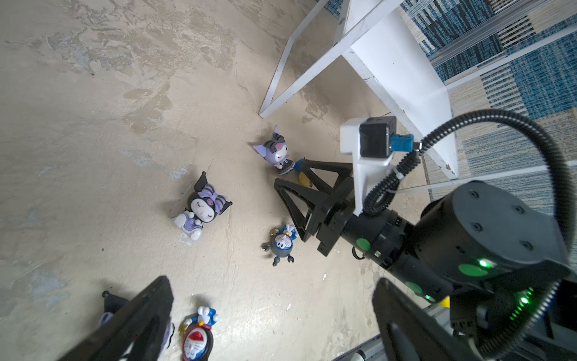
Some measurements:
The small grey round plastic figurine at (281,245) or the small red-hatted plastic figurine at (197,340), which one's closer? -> That would be the small red-hatted plastic figurine.
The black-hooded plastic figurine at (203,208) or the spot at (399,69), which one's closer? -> That would be the black-hooded plastic figurine at (203,208).
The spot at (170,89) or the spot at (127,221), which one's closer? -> That would be the spot at (127,221).
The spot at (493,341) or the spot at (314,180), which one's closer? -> That would be the spot at (493,341).
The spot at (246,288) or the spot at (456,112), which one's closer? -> That would be the spot at (246,288).
